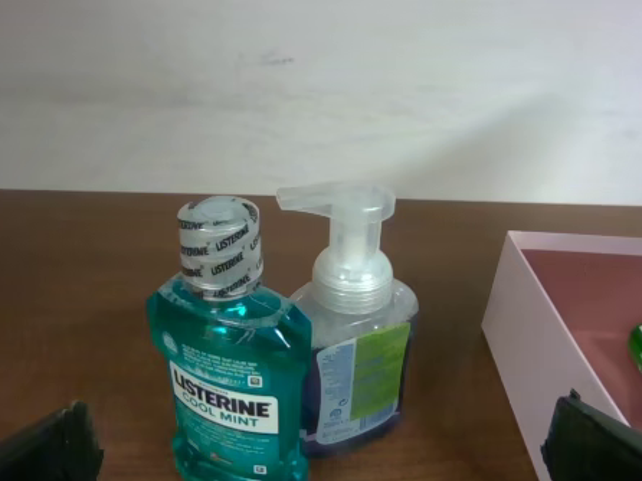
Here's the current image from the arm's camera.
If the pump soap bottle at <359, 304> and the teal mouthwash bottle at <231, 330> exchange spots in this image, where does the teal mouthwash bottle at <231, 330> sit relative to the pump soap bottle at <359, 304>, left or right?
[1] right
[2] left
[1]
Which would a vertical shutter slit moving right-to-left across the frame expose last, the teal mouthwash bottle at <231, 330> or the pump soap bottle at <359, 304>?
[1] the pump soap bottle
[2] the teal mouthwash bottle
[2]
